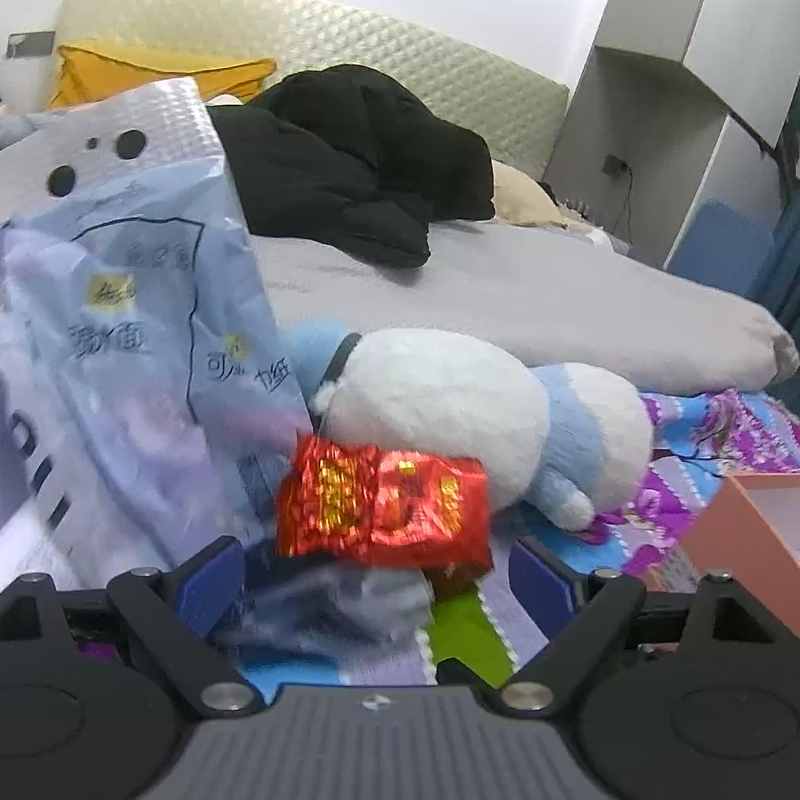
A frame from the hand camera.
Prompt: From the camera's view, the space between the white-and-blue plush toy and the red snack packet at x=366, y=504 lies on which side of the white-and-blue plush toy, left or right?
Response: left

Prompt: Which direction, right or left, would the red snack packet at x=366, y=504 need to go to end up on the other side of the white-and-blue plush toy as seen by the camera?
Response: right

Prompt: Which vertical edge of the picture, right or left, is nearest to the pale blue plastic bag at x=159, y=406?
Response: left

